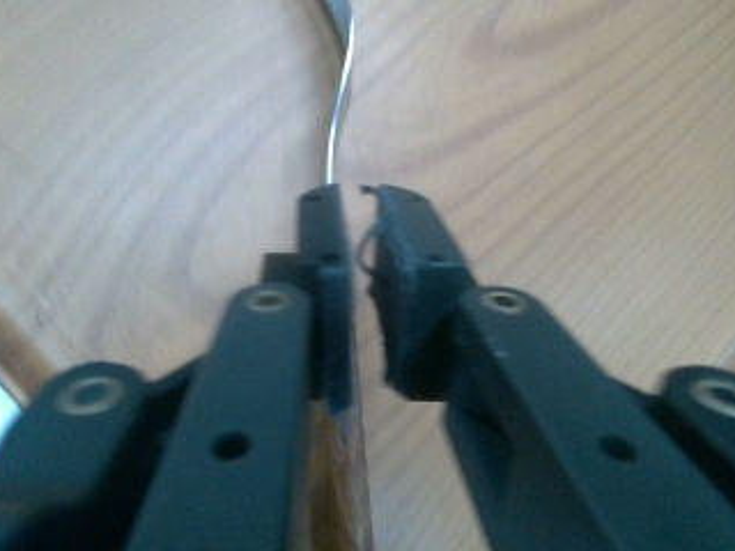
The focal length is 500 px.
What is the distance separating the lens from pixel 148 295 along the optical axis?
0.418ft

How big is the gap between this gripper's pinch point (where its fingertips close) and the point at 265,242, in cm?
3.9

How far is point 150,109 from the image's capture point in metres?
0.132

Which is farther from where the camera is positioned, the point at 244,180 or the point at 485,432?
the point at 244,180

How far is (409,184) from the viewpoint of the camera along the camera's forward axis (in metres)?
0.153

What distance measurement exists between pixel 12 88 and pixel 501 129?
0.142 m

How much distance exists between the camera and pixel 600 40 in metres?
0.180

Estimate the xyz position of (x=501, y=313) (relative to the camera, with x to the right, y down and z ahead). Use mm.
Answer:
(20, 6, 78)

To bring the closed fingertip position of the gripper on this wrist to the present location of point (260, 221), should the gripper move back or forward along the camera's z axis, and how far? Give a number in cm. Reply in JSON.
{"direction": "forward", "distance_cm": 3.1}

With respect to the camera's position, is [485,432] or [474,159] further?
[474,159]

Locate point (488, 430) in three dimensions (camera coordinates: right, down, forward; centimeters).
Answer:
(1.8, 2.3, 7.7)

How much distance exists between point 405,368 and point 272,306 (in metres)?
0.026

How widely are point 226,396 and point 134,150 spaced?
0.320 feet

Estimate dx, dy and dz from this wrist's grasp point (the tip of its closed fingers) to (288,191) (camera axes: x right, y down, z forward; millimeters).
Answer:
(-18, -19, 34)

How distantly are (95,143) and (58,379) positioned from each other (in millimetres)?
87

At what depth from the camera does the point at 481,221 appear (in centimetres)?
15.9

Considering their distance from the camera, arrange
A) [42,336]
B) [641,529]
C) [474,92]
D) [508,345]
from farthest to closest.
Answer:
[474,92], [42,336], [508,345], [641,529]

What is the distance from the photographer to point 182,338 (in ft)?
0.423

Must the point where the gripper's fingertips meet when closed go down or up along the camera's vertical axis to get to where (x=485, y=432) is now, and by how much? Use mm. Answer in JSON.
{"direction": "down", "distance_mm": 29}

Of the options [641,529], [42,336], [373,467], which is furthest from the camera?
[373,467]

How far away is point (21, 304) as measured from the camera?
0.386 feet

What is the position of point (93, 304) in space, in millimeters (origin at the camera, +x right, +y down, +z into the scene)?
(-71, 7, 123)

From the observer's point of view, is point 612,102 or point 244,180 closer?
point 244,180

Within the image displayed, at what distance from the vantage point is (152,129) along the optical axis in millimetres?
132

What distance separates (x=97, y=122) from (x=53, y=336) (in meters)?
0.058

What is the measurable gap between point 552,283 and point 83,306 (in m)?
0.138

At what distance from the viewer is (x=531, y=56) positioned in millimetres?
171
